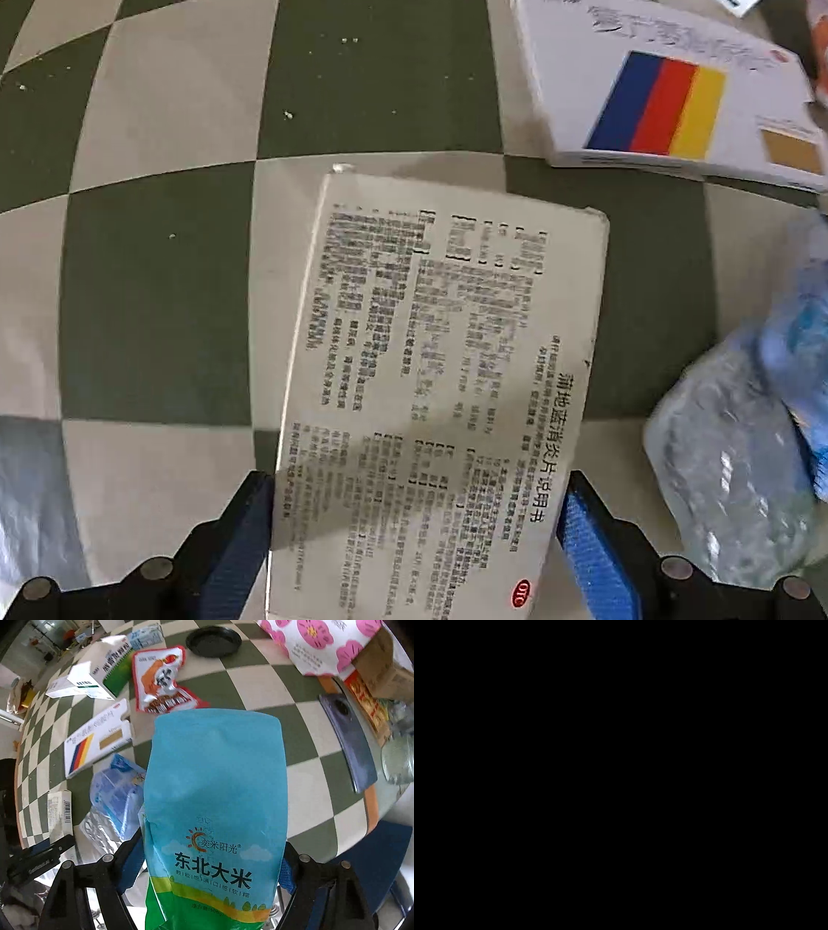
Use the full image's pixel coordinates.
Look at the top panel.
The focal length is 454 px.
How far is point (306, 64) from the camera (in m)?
0.14
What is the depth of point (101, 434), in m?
0.15
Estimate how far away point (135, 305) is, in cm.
14.7
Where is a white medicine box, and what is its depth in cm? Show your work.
Pixel: (432, 417)
Edge pixels: (282, 406), (575, 452)
Size in pixels = √((575 - 282)² + (452 - 406)²) = 297 px
True size ≈ 7.4 cm
Depth = focal length · true size / size in pixels = 454 · 7.4 / 297 = 11.3 cm
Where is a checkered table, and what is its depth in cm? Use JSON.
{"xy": [152, 314], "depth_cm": 14.7}
